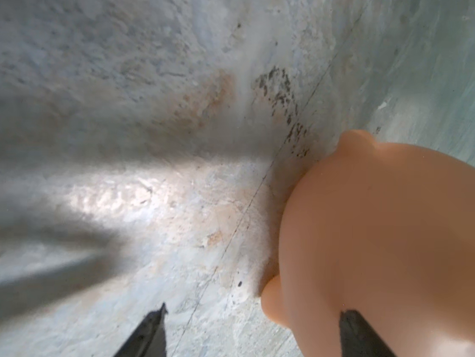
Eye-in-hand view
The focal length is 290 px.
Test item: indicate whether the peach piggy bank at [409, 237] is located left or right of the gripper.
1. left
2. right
2

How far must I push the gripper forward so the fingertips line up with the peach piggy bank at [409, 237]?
19 mm.

